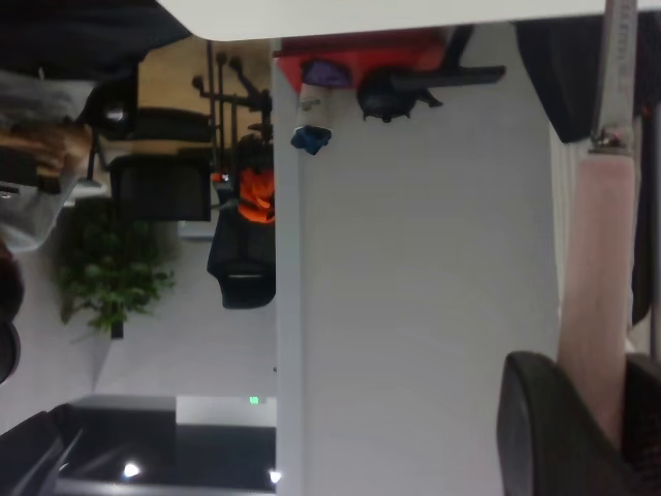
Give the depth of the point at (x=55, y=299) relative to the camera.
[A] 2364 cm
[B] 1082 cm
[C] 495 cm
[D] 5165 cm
[C] 495 cm

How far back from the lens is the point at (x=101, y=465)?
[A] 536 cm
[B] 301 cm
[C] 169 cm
[A] 536 cm

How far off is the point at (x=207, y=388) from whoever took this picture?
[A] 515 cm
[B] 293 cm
[A] 515 cm

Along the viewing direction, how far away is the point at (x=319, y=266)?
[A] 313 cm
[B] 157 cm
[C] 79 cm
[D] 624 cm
[B] 157 cm

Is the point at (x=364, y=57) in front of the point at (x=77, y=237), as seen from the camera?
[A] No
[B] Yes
[B] Yes

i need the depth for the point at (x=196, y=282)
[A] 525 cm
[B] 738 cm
[A] 525 cm

